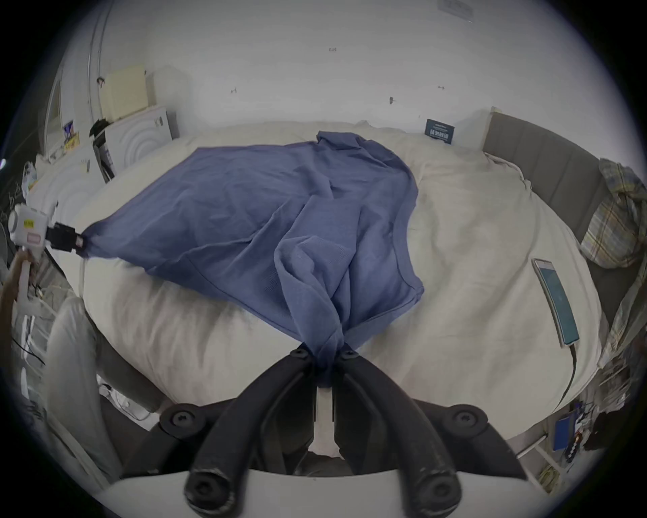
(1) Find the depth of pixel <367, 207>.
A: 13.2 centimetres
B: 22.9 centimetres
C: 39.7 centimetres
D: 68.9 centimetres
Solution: B
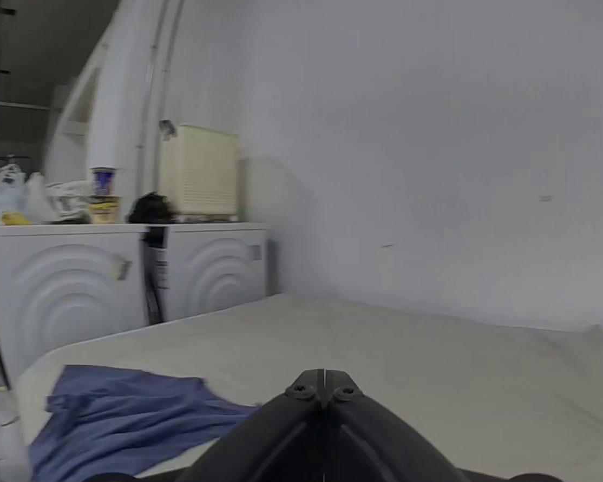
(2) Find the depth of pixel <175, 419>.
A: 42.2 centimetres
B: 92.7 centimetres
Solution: A
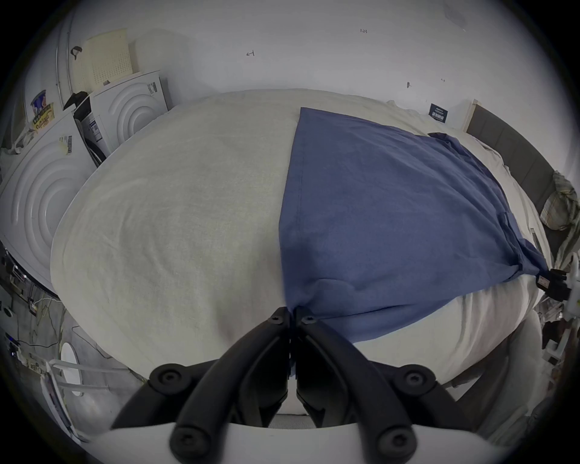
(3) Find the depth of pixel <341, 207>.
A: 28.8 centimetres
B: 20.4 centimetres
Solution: B
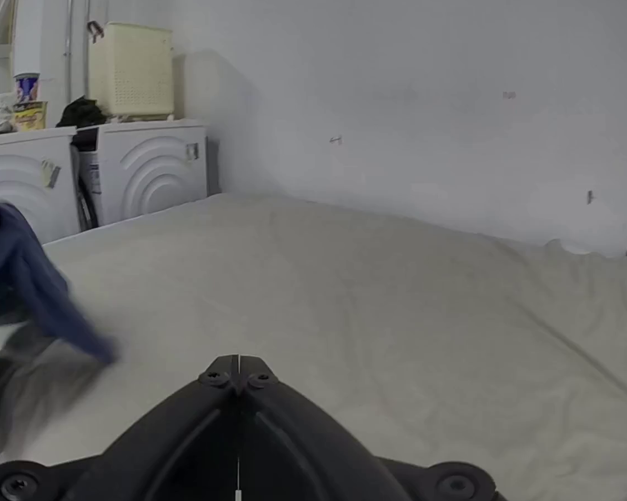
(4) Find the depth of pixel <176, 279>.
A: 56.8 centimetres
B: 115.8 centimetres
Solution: A
